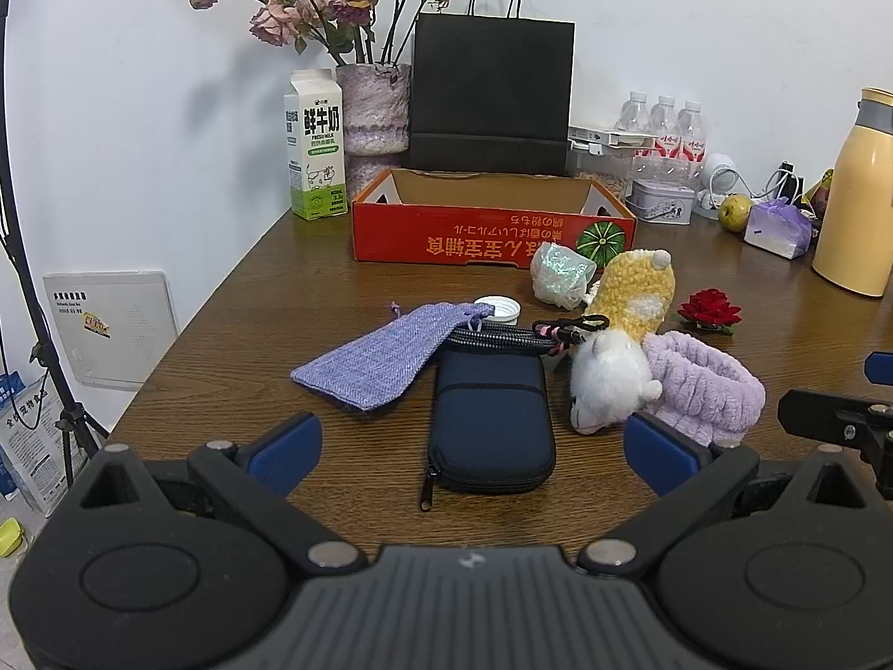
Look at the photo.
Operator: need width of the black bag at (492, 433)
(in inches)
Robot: 2.8 in
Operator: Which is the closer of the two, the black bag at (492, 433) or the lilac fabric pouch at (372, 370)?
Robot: the black bag
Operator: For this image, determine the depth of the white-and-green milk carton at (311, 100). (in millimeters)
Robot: 619 mm
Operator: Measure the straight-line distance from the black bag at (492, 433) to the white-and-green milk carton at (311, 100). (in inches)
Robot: 22.4 in
